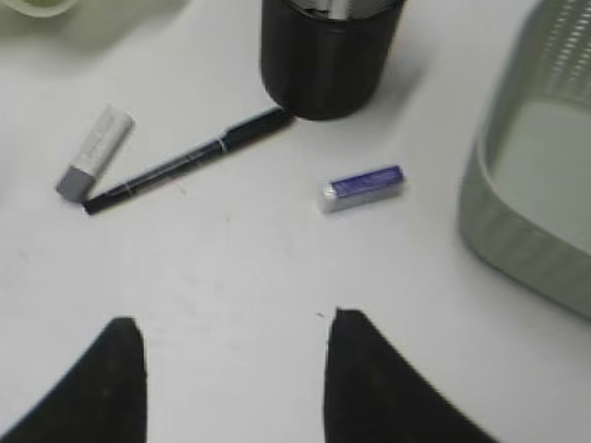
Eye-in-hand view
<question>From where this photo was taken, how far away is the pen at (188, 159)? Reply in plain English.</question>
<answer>Approximately 16.5 in.</answer>
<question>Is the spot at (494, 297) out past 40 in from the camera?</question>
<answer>no</answer>
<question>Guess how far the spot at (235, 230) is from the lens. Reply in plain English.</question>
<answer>The depth is 16.2 in.</answer>
